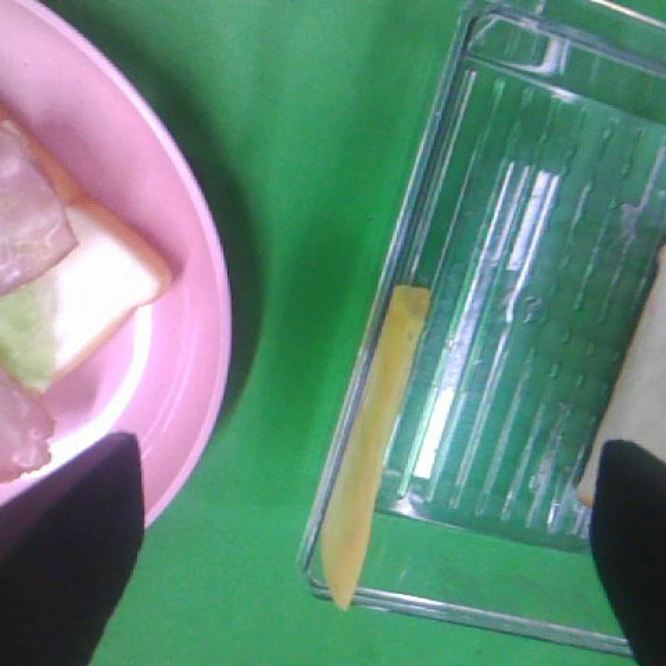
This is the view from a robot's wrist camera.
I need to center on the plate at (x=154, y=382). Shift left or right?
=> left
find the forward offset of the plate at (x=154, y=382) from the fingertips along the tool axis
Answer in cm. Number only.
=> 10.4
